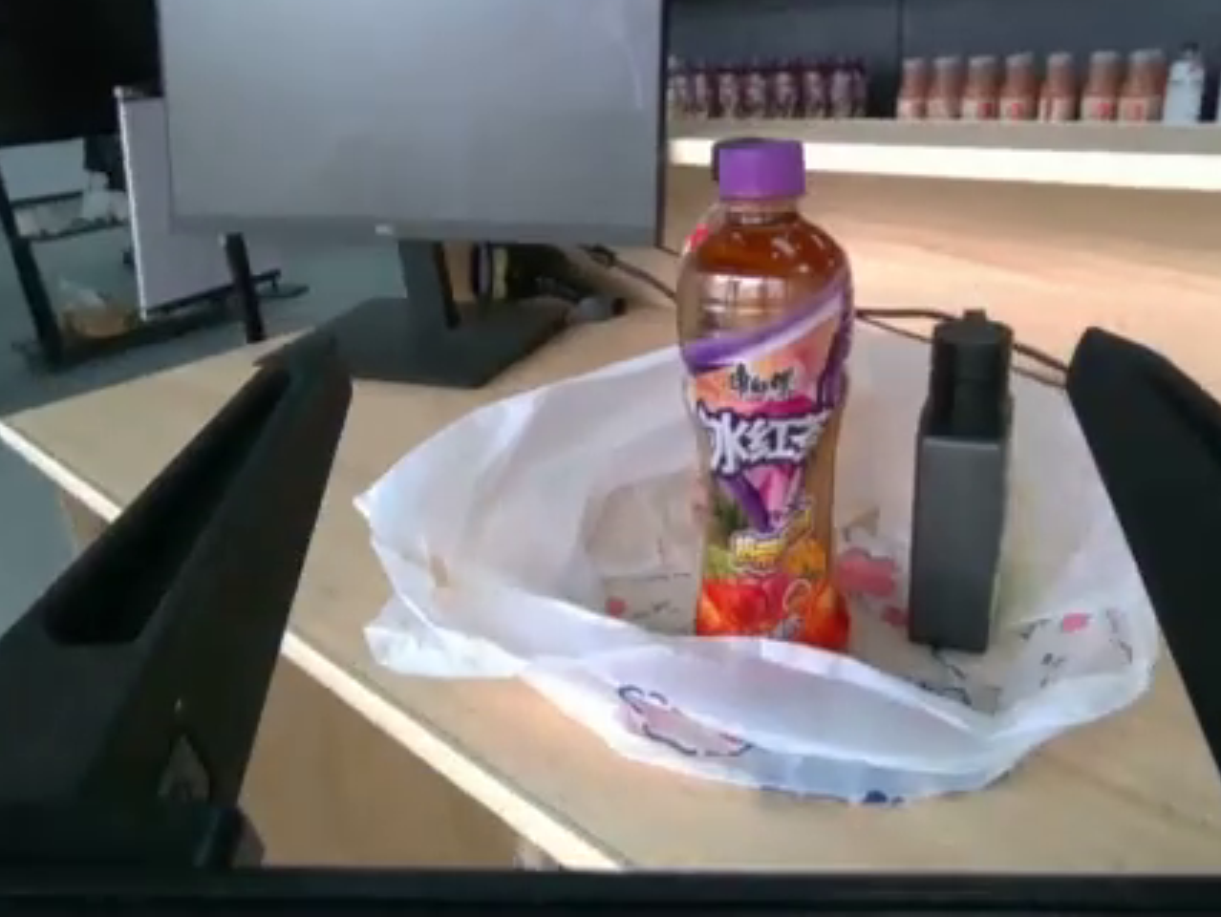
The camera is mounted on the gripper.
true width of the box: 36mm
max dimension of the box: 148mm
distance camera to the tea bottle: 332mm
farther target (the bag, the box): The bag
